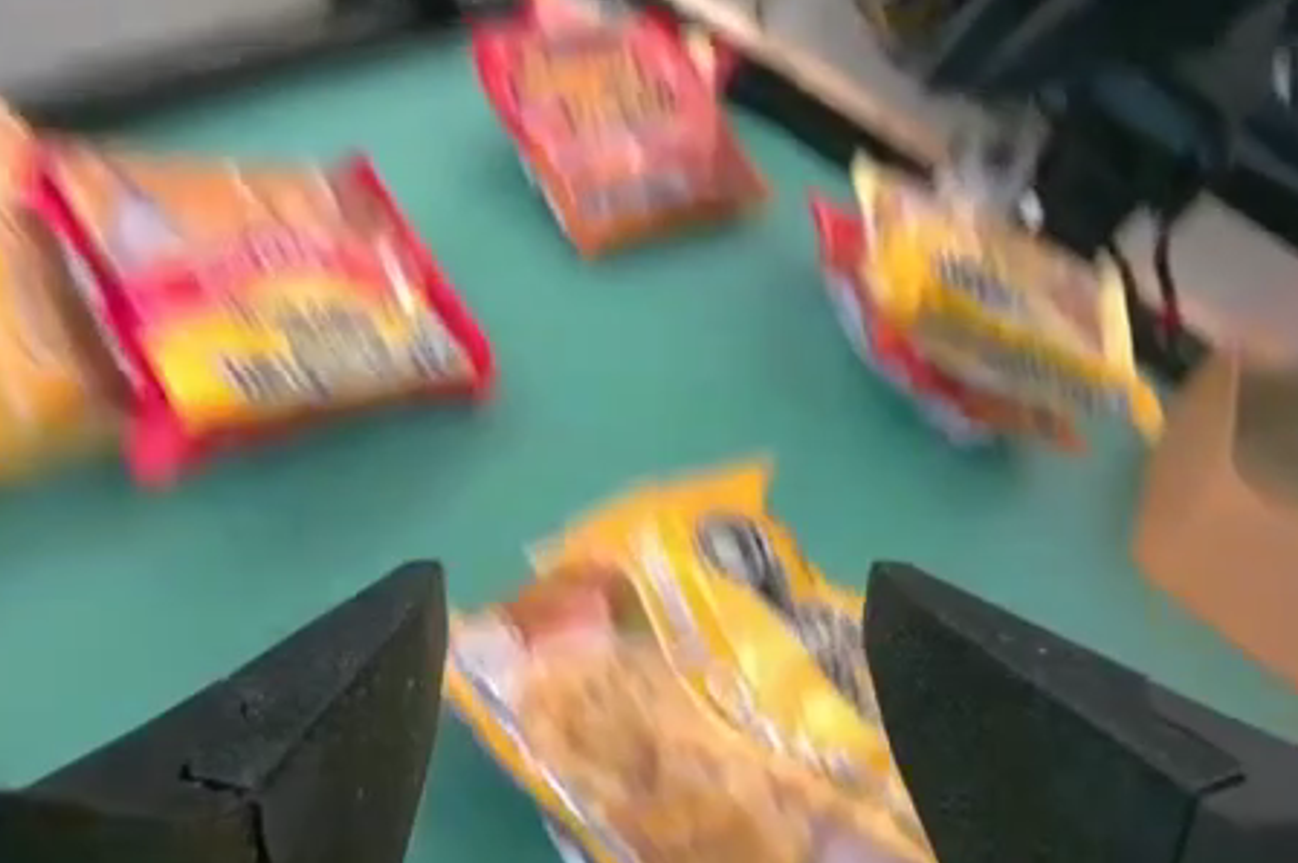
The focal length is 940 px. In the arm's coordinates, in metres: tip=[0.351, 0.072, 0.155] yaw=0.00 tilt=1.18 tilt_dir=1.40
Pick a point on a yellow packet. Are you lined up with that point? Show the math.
Yellow packet: pixel (725, 705)
Spot straight below the gripper: below the image
Offset right in the image ≈ 0.064 m
Offset up in the image ≈ 0.050 m
Image right, in the arm's axes = (cos(yaw), sin(yaw)) = (cos(0.00), sin(0.00)) = (1.000, 0.000)
Image up, in the arm's axes = (-sin(yaw), cos(yaw)) = (0.000, 1.000)
Move = offset right · image right + offset up · image up = 0.064 · (1.000, 0.000) + 0.050 · (0.000, 1.000) = (0.064, 0.050) m
Target = tip + move = (0.351, 0.072) + (0.064, 0.050) = (0.415, 0.122) m
Length of the move = √(0.064² + 0.050²) = 0.081 m
Lined up (within 0.02 m)? 0.081 ≥ 0.02, so no
